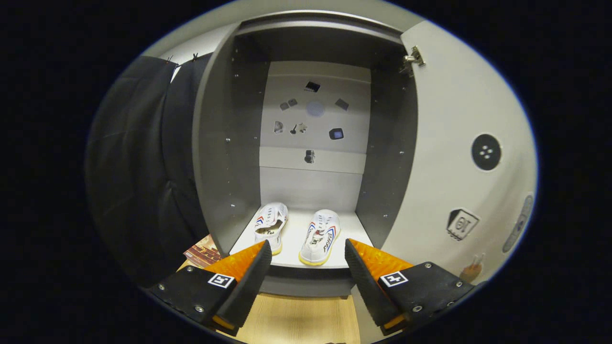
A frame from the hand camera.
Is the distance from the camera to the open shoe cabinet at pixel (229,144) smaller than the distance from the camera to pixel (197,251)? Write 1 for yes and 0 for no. 1
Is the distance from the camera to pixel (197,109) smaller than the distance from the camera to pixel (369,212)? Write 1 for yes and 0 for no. 1
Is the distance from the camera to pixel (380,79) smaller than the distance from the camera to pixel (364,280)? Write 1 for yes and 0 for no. 0
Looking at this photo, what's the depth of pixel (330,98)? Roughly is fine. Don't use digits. four hundred forty-seven millimetres
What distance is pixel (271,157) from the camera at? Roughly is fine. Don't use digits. five hundred millimetres
